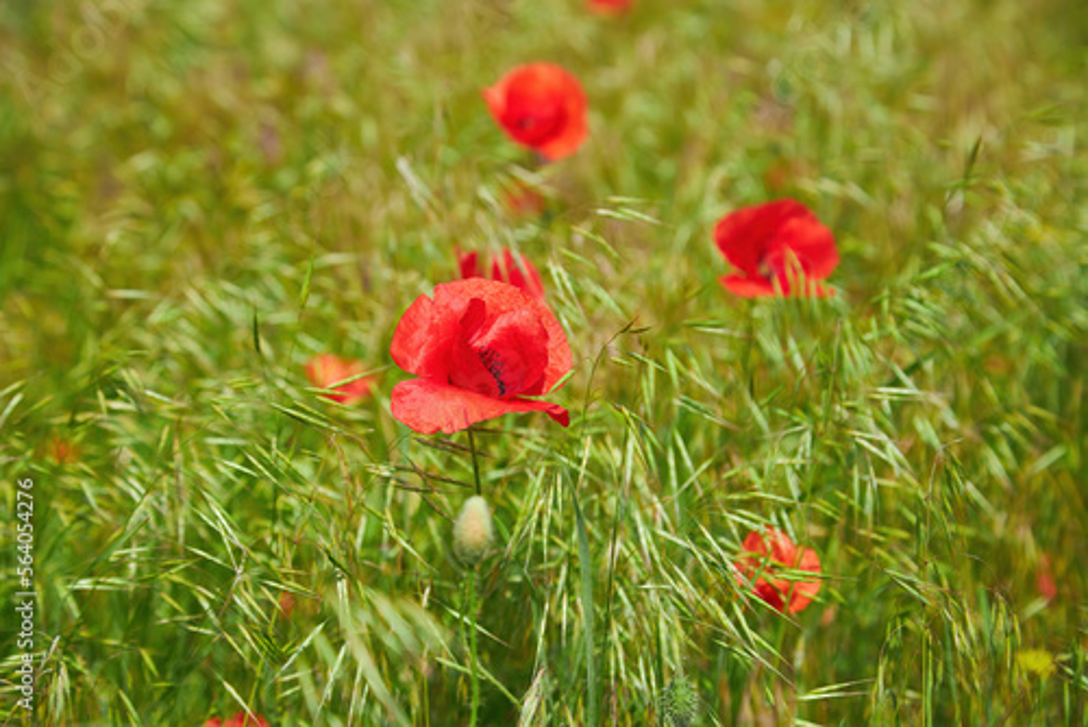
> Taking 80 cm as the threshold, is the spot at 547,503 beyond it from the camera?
no
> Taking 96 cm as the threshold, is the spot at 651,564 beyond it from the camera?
no
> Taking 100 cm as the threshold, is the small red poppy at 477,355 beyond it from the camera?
no
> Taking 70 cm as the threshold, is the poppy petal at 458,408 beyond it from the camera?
no
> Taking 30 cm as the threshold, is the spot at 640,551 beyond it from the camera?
yes
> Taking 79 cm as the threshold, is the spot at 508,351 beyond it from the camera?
no
